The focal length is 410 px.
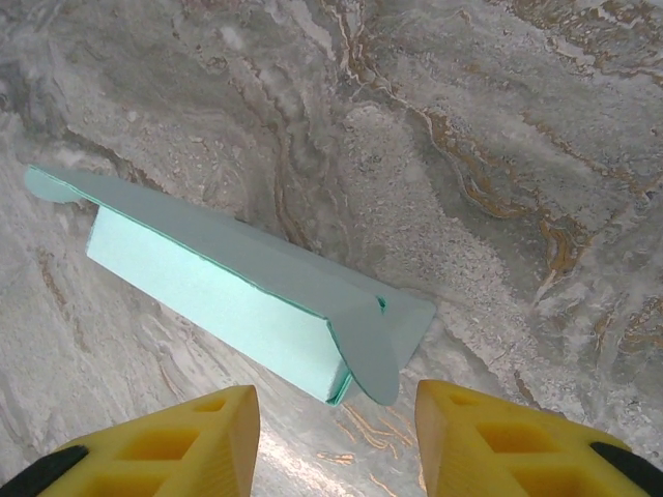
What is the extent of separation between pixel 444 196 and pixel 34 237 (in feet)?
1.236

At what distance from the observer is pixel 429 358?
0.228m

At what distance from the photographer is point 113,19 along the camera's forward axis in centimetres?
39.6

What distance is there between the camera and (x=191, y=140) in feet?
1.073

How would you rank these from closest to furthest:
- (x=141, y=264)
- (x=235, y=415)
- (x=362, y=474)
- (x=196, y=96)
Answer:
(x=235, y=415), (x=141, y=264), (x=362, y=474), (x=196, y=96)

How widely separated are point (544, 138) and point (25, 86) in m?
0.509

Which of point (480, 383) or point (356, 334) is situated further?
point (480, 383)

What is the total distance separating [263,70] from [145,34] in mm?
149

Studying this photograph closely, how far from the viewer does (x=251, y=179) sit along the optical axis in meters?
0.297

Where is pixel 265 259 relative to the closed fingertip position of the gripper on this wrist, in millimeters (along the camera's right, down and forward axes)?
(-26, -32, 54)

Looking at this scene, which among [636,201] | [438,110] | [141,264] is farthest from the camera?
[438,110]

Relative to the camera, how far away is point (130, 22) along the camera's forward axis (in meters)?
0.386

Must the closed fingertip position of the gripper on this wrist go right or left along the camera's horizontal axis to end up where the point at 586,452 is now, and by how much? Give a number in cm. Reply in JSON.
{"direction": "right", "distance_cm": 3.7}

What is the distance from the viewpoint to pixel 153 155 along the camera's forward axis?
0.340 m

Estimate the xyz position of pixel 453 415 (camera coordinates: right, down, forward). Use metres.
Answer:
(0.022, 0.030, 0.073)

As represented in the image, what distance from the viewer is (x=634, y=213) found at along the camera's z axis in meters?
0.203

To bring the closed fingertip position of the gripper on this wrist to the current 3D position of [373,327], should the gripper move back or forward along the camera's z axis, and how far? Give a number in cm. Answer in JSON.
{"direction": "forward", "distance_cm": 3.9}

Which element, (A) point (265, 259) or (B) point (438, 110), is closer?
(A) point (265, 259)

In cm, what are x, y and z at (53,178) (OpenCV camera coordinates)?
(-11.3, -2.9, 16.3)

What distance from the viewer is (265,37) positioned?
12.49 inches

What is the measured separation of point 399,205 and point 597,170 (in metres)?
0.107

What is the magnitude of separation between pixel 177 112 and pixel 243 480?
0.324 meters

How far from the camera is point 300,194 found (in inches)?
10.98

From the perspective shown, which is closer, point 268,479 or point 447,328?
point 447,328

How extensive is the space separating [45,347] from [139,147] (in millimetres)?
192

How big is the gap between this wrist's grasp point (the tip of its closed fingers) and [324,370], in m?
0.048

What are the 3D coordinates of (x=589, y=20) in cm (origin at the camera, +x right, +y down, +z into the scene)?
(14.6, -13.0, 22.8)
